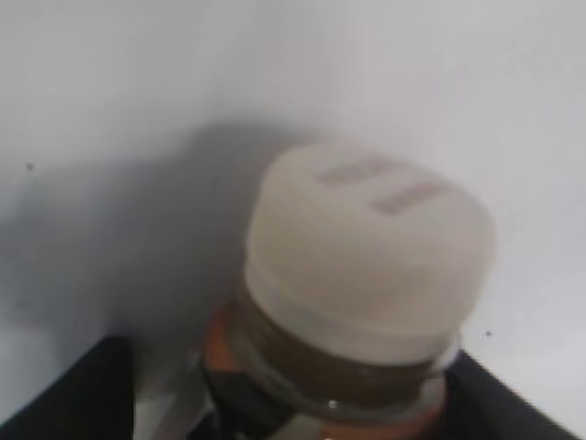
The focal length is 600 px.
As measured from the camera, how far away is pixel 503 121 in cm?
10.5

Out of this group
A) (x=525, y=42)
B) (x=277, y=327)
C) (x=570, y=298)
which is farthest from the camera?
(x=570, y=298)

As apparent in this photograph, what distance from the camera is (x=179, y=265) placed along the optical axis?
11.0cm

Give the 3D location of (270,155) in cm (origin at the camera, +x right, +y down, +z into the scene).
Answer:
(-0.4, -1.1, 10.1)

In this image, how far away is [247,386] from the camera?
0.081m

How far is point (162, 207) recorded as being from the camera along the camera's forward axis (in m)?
0.103

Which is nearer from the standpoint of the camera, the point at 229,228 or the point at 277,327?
the point at 277,327

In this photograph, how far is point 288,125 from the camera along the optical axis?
9.9 cm

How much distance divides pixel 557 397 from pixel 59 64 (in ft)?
0.431

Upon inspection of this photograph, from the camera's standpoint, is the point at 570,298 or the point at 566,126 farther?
the point at 570,298

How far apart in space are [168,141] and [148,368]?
51 mm

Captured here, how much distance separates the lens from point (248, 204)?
105 millimetres

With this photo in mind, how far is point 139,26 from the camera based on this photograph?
8.7cm

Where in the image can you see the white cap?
(367, 248)

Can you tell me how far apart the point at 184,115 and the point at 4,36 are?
0.028 metres

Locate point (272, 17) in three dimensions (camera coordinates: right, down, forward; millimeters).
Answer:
(-3, -30, 89)

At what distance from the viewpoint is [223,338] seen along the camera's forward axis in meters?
0.086
